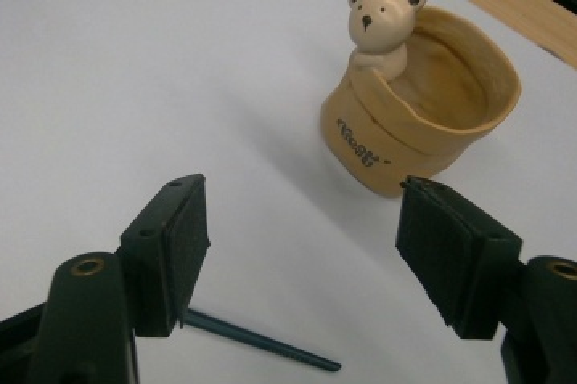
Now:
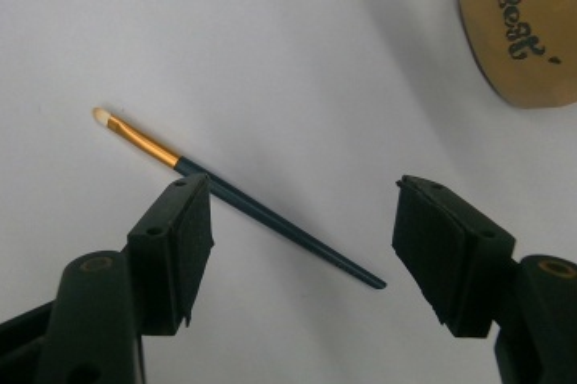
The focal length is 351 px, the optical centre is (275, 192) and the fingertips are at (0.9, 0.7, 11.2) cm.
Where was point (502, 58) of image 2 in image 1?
[361, 168]
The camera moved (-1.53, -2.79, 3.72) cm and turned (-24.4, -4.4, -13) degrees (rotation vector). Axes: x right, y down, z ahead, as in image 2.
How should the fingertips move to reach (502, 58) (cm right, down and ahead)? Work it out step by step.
Match in image 1: (361, 168)
Lens distortion: small
Without the rotation = (361, 168) rotated by (24.4, 4.4, 13) degrees = (425, 30)
Shift in x = 425 − 502 = -77 px
Pixels from centre = 425 − 275 = 150 px
Depth = (focal length × move right − pixels from centre × move ahead) ÷ shift = (351 × (-1.53) − 150 × 3.72) ÷ (-77) = (-537.03 − 558) ÷ (-77) = -1095.03 ÷ (-77) = 14.2 cm
Right of the camera = (x − centre x) × depth ÷ focal length = (502 − 275) × 14.2 ÷ 351 = 9.2 cm
Down from the camera = (y − centre y) × depth ÷ focal length = (58 − 192) × 14.2 ÷ 351 = -5.4 cm
From the fingertips = (right, down, depth) − fingertips = (9.2, -5.4, 14.2) − (0.9, 0.7, 11.2) = (8.3, -6.1, 3.0) cm
Between the fingers? no
